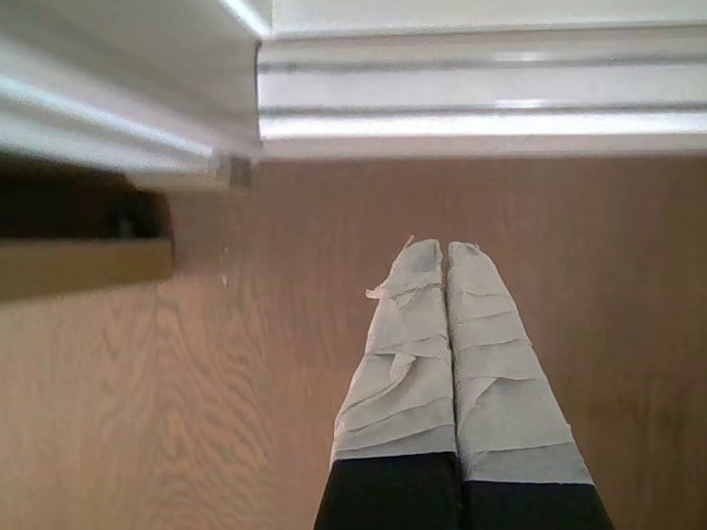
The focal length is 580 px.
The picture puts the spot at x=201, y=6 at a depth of 17 inches.
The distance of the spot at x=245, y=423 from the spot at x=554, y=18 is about 20 inches.
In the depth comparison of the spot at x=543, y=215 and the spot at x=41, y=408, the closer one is the spot at x=543, y=215.
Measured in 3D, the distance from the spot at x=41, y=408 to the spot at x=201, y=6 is 20 inches.
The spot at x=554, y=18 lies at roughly 20 inches from the camera.
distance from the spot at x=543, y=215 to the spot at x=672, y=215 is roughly 5 inches
